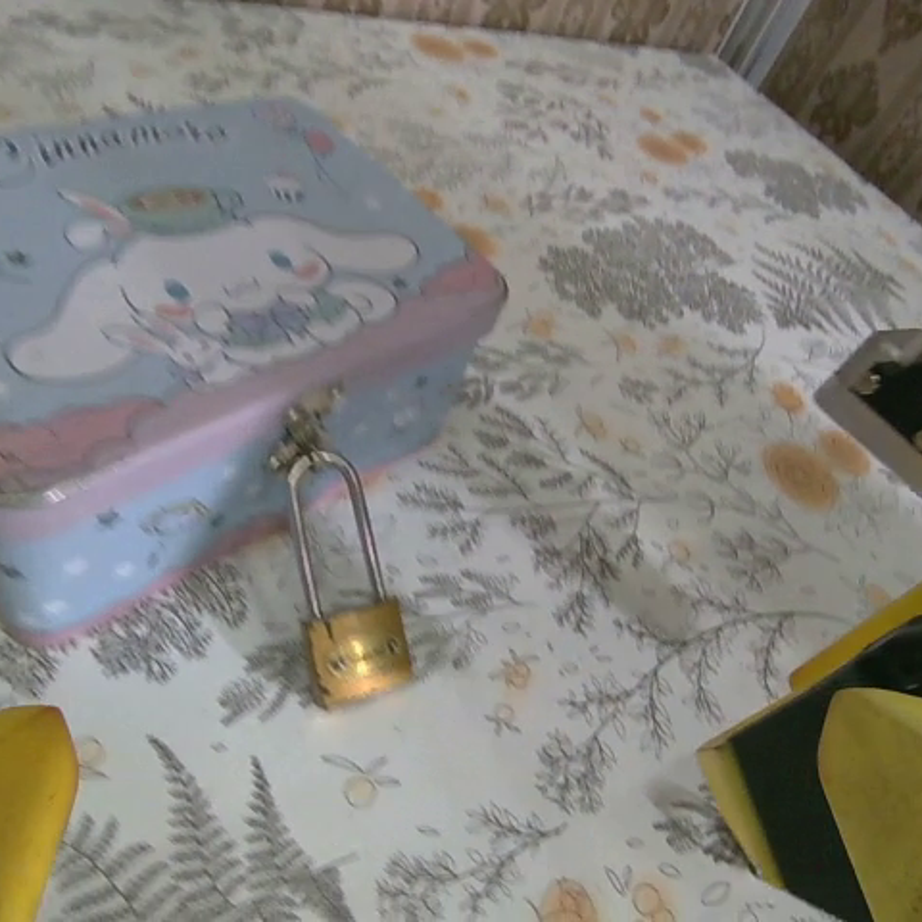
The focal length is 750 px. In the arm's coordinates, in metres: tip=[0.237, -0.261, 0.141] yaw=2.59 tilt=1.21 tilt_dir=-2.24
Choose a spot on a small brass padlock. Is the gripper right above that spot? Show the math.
Small brass padlock: at (358, 654)
Going straight down, the gripper lands: below the picture
Offset right in the picture ≈ 0.008 m
Offset up in the picture ≈ 0.067 m
Picture right, in the arm's axes = (cos(yaw), sin(yaw)) = (cos(2.59), sin(2.59)) = (-0.852, 0.524)
Picture up, in the arm's axes = (-sin(yaw), cos(yaw)) = (-0.524, -0.852)
Move = offset right · picture right + offset up · picture up = 0.008 · (-0.852, 0.524) + 0.067 · (-0.524, -0.852) = (-0.042, -0.053) m
Target = tip + move = (0.237, -0.261) + (-0.042, -0.053) = (0.195, -0.314) m
Distance to move = √((-0.042)² + (-0.053)²) = 0.068 m
Lined up (within 0.02 m)? 0.068 ≥ 0.02, so no
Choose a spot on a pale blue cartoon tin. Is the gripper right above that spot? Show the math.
Pale blue cartoon tin: at (137, 327)
Going straight down, the gripper lands: below the picture
Offset right in the picture ≈ -0.066 m
Offset up in the picture ≈ 0.118 m
Picture right, in the arm's axes = (cos(yaw), sin(yaw)) = (cos(2.59), sin(2.59)) = (-0.852, 0.524)
Picture up, in the arm's axes = (-sin(yaw), cos(yaw)) = (-0.524, -0.852)
Move = offset right · picture right + offset up · picture up = -0.066 · (-0.852, 0.524) + 0.118 · (-0.524, -0.852) = (-0.006, -0.135) m
Target = tip + move = (0.237, -0.261) + (-0.006, -0.135) = (0.231, -0.396) m
Distance to move = √((-0.006)² + (-0.135)²) = 0.135 m
Lined up (within 0.02 m)? 0.135 ≥ 0.02, so no
